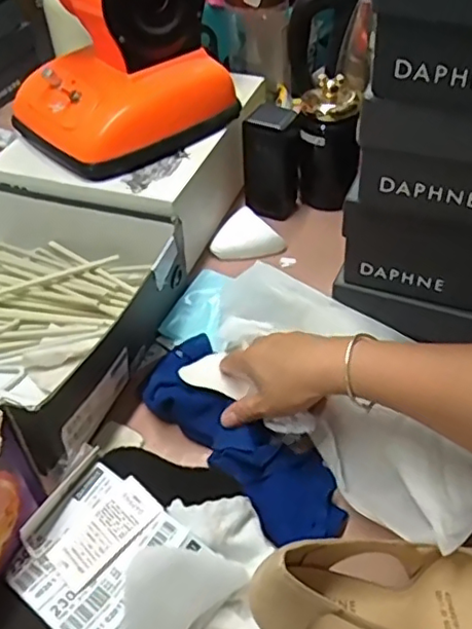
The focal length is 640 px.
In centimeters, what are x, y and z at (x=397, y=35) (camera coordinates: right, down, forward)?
(10.1, -17.5, 39.0)

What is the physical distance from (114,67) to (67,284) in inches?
9.22

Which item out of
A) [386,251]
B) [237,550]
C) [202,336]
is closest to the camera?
[237,550]

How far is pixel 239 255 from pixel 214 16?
390 mm

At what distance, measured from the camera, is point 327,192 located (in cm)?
78.7

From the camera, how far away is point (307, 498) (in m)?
0.512

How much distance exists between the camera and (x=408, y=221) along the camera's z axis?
0.494m

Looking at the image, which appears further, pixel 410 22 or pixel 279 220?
pixel 279 220

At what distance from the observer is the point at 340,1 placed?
2.566 feet

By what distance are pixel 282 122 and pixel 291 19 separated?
0.202 metres

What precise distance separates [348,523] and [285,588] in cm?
15.3

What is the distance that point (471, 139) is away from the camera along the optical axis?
1.384 ft

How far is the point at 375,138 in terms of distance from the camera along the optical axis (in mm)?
451

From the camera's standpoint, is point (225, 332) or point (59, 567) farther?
point (225, 332)

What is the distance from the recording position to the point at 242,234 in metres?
0.747

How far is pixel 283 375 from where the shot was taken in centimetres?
50.0

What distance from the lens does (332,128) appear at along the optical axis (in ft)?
2.382

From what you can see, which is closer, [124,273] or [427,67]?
[427,67]

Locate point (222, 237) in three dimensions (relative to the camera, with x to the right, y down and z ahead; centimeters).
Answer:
(-1.5, -9.1, 75.8)

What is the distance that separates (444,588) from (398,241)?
0.872 feet

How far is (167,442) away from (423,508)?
233mm

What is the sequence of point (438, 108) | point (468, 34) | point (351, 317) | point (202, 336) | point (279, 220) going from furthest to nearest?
point (279, 220) > point (202, 336) > point (351, 317) > point (438, 108) > point (468, 34)

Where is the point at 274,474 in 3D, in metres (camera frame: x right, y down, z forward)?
(0.031, 0.129, 0.525)
